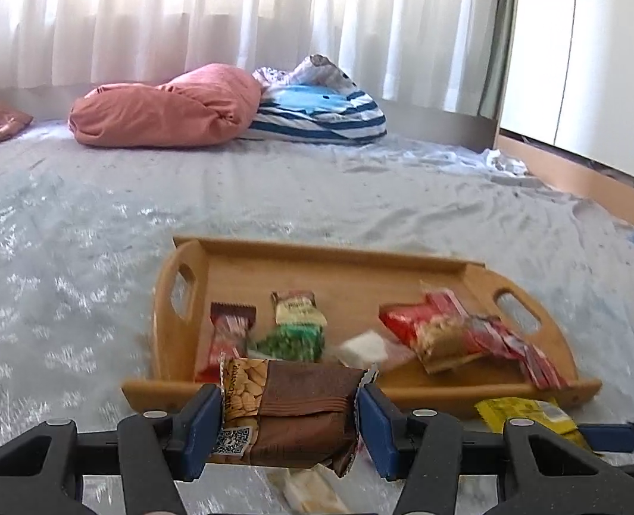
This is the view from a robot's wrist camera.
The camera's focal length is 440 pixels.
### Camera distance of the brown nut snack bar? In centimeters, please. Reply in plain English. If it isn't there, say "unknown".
In this image, the depth of the brown nut snack bar is roughly 13.4cm.

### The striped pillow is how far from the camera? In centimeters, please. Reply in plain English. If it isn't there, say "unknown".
The z-distance from the camera to the striped pillow is 134.2cm.

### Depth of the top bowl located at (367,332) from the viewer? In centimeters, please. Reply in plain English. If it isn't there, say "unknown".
unknown

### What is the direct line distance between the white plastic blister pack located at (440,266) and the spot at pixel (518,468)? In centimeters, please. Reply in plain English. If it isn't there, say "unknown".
unknown

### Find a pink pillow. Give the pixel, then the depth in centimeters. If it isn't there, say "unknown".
(171,109), 101.8cm

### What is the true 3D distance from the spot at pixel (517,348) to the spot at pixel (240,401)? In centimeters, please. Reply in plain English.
Between the spot at pixel (517,348) and the spot at pixel (240,401), the distance is 29.0cm.

